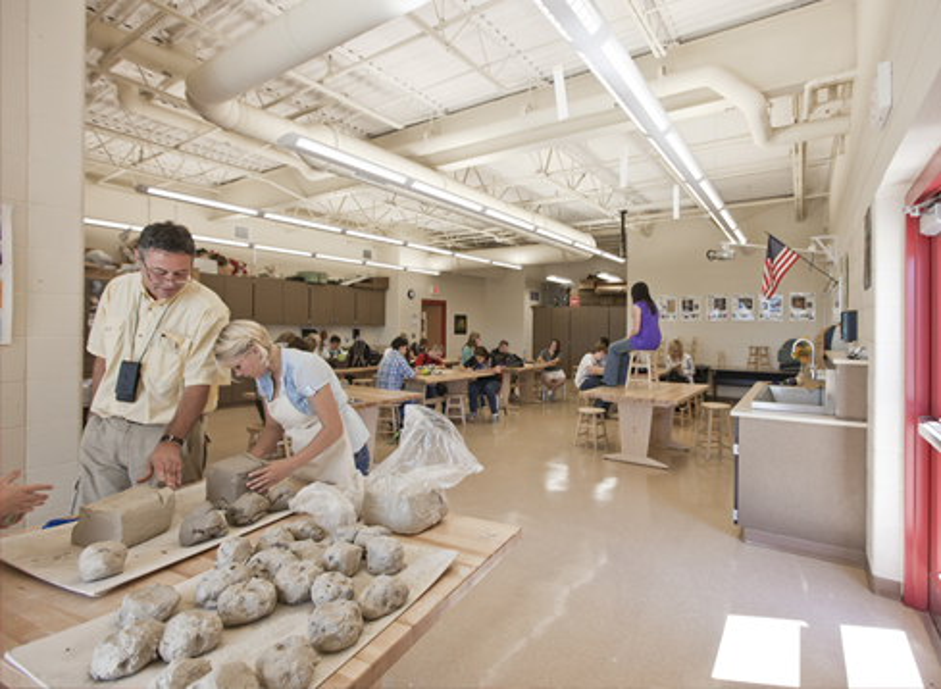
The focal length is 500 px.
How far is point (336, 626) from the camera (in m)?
0.982
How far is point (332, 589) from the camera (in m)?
1.096
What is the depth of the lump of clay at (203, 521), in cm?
138.9
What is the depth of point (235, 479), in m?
1.617
